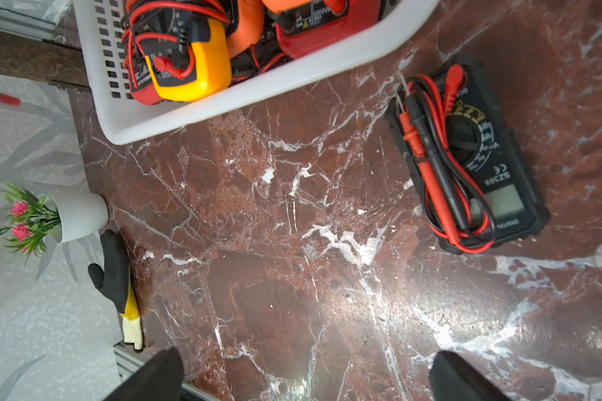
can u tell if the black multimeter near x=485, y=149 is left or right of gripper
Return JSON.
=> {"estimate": "right"}
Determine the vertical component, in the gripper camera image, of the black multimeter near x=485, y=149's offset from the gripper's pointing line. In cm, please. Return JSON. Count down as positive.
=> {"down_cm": -4.3}
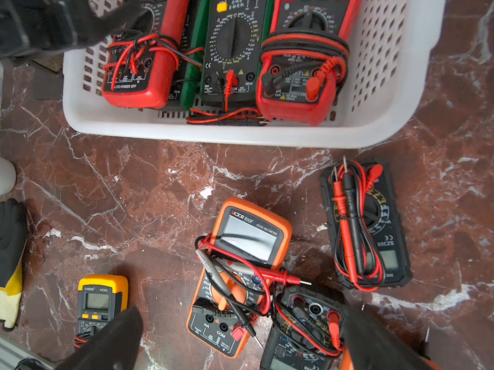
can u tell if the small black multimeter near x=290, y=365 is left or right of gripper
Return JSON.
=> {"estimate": "right"}
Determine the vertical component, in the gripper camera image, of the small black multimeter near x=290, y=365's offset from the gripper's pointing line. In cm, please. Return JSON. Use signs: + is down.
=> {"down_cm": 16.7}
